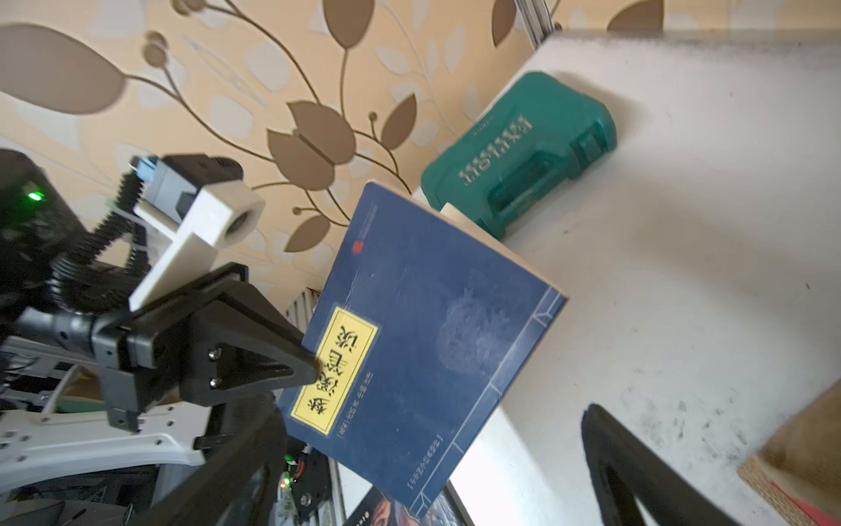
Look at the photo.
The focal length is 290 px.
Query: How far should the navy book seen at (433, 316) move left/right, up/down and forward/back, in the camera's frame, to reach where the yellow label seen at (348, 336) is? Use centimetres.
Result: Left by 5.4 centimetres, then down by 1.5 centimetres, then forward by 1.4 centimetres
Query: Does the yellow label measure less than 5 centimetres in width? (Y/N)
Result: Y
